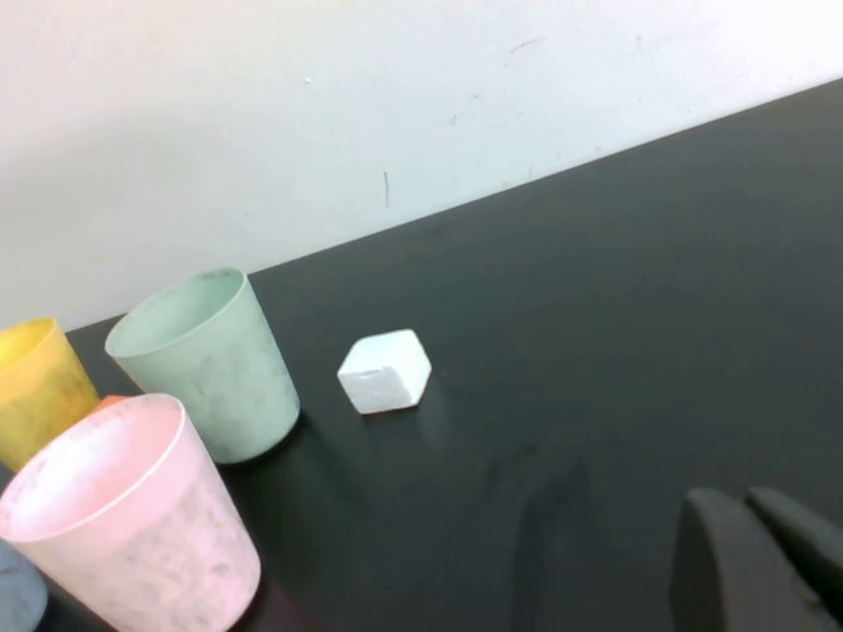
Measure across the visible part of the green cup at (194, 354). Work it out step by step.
Actual size: about 10.6 cm
Edge pixels: (165, 290), (243, 460)
Apparent size = sqrt((243 - 165)^2 + (460 - 290)^2) = 187 px
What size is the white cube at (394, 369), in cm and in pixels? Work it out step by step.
Actual size: about 4.6 cm
Edge pixels: (340, 381), (429, 363)
Apparent size = sqrt((429 - 340)^2 + (381 - 363)^2) = 91 px
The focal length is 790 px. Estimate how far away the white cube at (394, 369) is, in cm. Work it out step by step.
Depth = focal length * actual size / apparent size = 790 * 4.6 / 91 = 39.9 cm
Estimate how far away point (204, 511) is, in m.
0.30
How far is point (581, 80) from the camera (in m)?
0.55
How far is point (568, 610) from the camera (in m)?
0.26
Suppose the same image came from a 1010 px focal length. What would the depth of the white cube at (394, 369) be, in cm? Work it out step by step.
Depth = focal length * actual size / apparent size = 1010 * 4.6 / 91 = 51.1 cm
